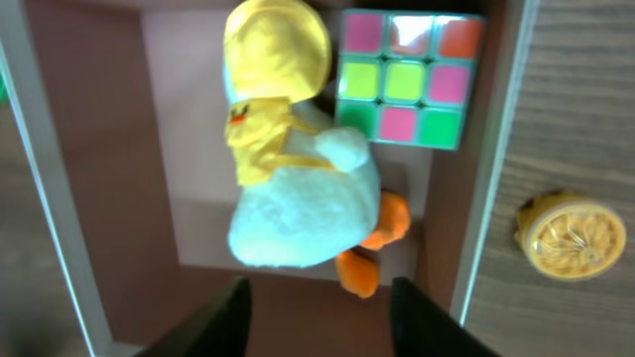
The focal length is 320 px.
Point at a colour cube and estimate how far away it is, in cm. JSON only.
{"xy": [406, 76], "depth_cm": 14.0}
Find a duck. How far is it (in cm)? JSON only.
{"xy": [306, 215], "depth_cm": 14.8}
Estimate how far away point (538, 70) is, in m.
0.181
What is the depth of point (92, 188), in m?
0.177
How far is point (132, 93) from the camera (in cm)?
20.2
